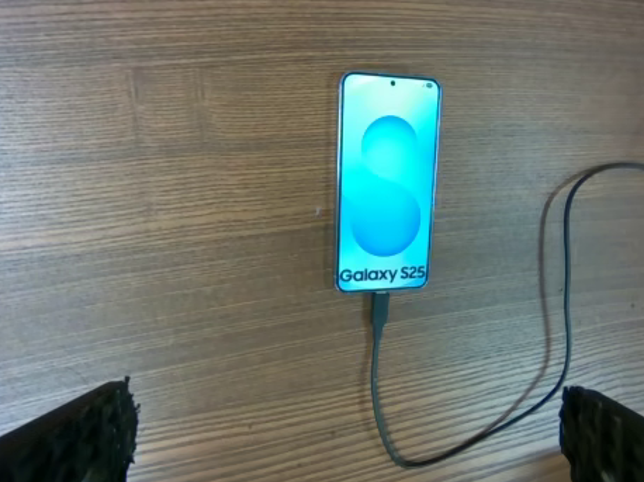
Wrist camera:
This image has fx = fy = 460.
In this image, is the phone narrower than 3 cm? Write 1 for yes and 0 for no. 0
